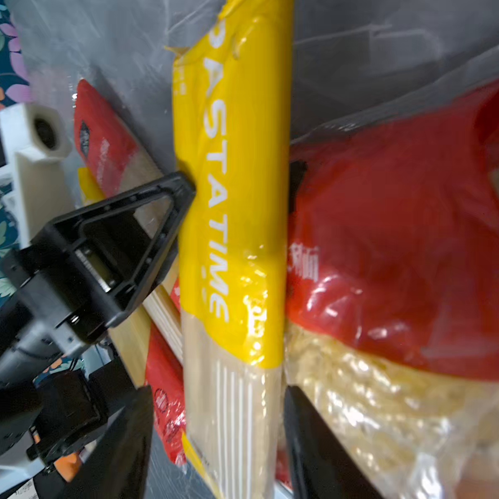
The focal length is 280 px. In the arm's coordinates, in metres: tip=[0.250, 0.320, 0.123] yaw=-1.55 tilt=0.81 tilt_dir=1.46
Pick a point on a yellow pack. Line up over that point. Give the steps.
Yellow pack: at (232, 76)
Where the gripper would land: (289, 335)
Error right in the image ≈ -0.030 m
Error up in the image ≈ 0.098 m
Image right, in the arm's axes = (cos(yaw), sin(yaw)) = (cos(-1.55), sin(-1.55)) = (0.021, -1.000)
Image up, in the arm's axes = (-sin(yaw), cos(yaw)) = (1.000, 0.021)
Move = error right * image right + error up * image up = -0.030 * (0.021, -1.000) + 0.098 * (1.000, 0.021) = (0.097, 0.032) m
Goal = tip + move = (0.250, 0.320) + (0.097, 0.032) = (0.347, 0.352) m
Distance to move = sqrt(0.097^2 + 0.032^2) = 0.102 m
Lined up already (within 0.02 m)? 0.102 >= 0.02, so no
